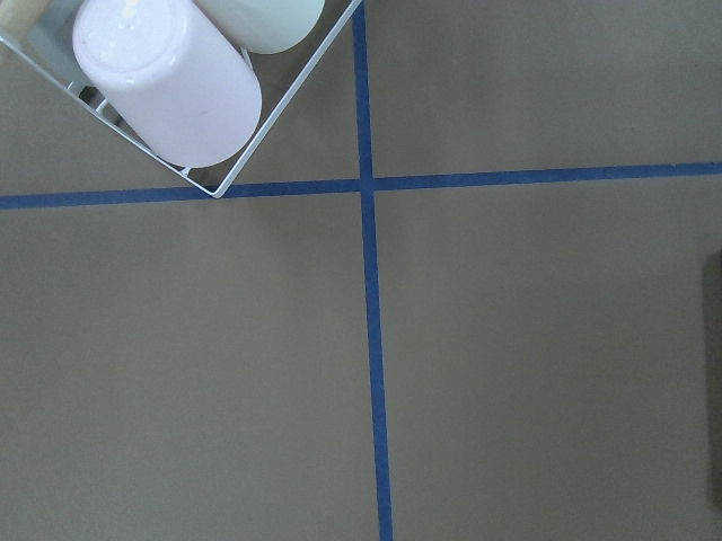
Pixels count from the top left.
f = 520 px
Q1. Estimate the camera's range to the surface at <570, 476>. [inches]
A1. about 15.4 in

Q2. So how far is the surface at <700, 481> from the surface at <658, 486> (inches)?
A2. about 1.3 in

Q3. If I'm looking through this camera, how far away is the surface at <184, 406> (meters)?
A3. about 0.388 m

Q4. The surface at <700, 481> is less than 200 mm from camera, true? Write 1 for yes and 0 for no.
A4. 0

